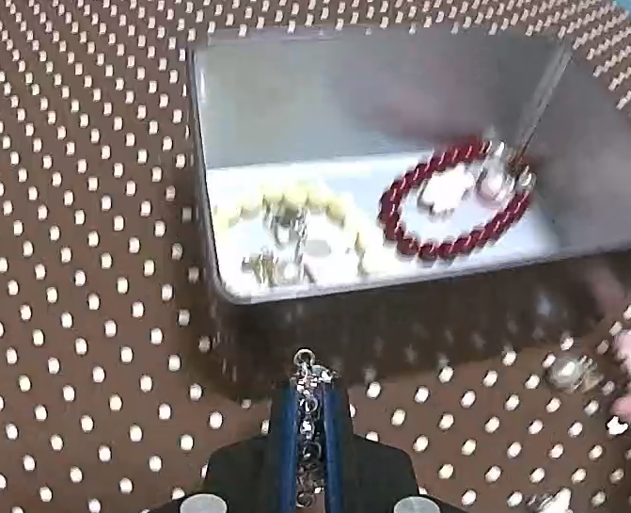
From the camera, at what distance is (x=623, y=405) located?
0.18 m

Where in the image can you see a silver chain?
(309,422)

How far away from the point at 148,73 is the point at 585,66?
19.3cm

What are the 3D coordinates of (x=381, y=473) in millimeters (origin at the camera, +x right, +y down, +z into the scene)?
(11, 35, 89)

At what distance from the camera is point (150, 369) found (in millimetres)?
183

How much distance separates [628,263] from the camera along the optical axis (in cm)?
15.3

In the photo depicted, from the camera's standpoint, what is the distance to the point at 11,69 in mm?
255

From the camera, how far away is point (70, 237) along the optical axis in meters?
0.21

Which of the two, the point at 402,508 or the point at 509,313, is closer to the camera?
the point at 402,508

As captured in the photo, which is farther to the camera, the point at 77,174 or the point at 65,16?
the point at 65,16

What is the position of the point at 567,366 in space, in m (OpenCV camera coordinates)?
(0.089, 0.039, 0.190)

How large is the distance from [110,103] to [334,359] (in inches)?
6.37

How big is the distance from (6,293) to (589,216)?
21.9cm

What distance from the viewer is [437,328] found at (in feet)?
0.53

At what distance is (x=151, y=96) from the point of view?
0.824 ft

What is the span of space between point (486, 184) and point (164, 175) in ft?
0.43

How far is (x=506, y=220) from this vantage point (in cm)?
22.6

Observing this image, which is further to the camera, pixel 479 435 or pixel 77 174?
pixel 77 174
